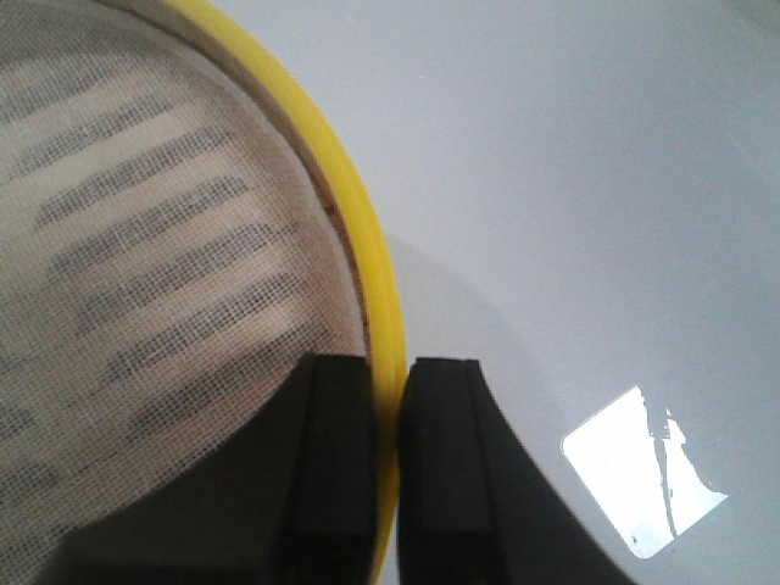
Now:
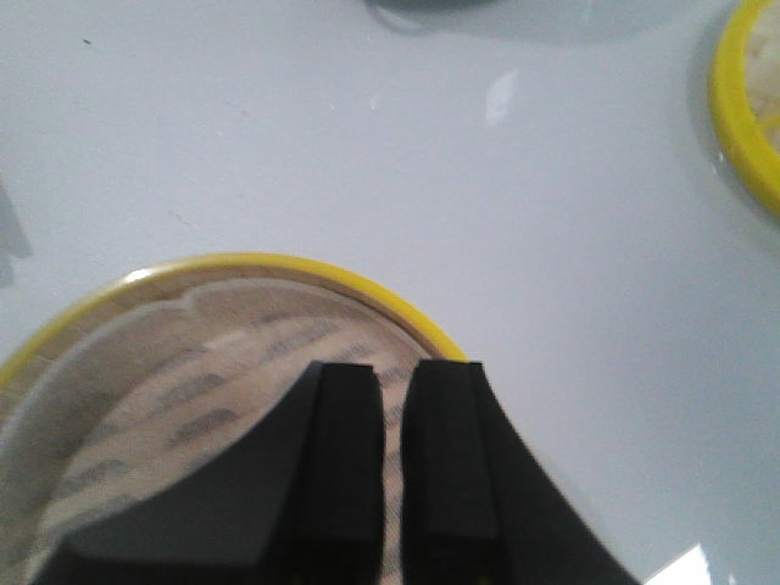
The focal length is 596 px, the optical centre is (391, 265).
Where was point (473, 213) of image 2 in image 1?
out of view
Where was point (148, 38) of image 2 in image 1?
out of view
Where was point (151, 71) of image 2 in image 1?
out of view
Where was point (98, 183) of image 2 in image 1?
out of view
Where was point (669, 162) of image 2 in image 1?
out of view
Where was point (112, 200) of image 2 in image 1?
out of view
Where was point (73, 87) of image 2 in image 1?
out of view
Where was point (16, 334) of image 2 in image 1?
out of view
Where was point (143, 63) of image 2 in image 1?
out of view
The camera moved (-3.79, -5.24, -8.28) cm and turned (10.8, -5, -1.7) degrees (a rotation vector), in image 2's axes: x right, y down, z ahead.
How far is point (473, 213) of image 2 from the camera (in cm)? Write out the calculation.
In image 1: out of view, so can't triangulate
Estimated depth ≈ 37.9 cm
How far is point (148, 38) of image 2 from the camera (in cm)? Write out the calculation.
In image 1: out of view, so can't triangulate
Estimated depth ≈ 44.7 cm
